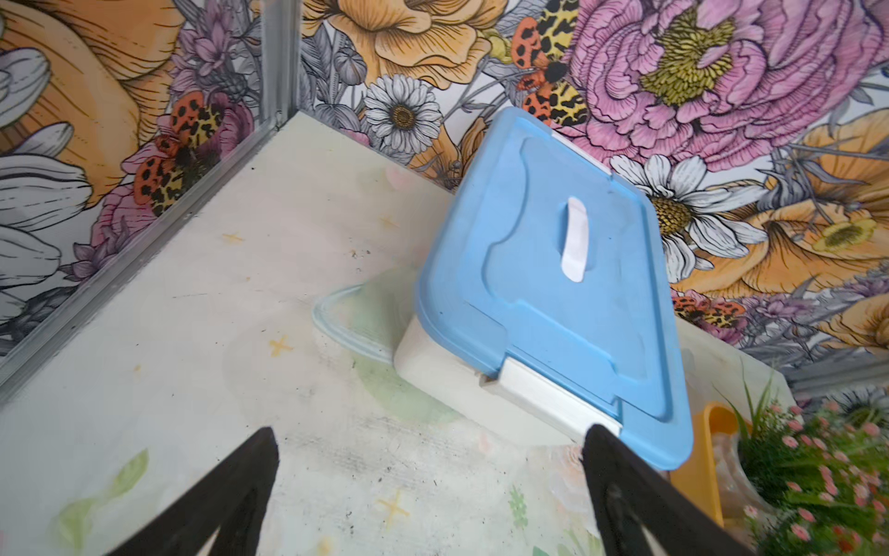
the blue lid at (501, 304) distance (gripper tips):
146 mm
